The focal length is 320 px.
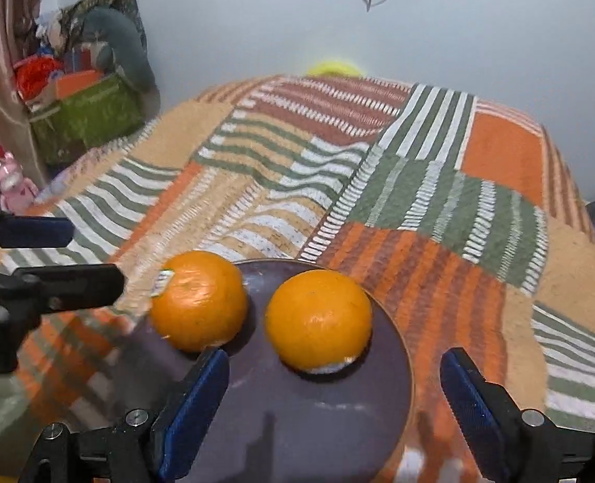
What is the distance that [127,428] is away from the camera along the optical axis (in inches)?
2.54

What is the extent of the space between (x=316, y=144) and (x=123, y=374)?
31.8 cm

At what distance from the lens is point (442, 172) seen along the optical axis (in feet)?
1.06

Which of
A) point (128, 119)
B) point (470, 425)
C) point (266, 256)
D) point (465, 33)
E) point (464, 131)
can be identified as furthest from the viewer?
point (128, 119)

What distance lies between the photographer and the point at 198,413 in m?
0.08

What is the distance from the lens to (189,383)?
0.09 meters

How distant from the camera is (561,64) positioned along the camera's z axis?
70.1 centimetres

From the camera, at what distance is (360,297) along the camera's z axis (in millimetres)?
177

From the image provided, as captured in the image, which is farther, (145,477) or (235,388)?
(235,388)

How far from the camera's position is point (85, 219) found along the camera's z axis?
0.32 m

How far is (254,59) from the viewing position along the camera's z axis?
1134mm

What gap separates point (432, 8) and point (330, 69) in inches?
17.32

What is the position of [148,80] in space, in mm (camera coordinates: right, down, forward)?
(-707, -756, 1253)

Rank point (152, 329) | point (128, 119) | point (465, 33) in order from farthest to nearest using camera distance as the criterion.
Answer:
1. point (128, 119)
2. point (465, 33)
3. point (152, 329)

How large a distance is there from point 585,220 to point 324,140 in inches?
14.05

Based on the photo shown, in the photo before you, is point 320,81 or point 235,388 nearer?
point 235,388

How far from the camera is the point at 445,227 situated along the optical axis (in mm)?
265

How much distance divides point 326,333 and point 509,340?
5.92 inches

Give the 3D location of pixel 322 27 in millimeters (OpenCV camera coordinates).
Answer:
(66, -774, 975)

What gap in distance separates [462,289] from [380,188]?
132 mm

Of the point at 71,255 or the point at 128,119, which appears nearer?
the point at 71,255

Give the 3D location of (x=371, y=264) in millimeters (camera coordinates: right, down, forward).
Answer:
(58, 18, 250)

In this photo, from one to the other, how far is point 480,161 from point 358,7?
901mm
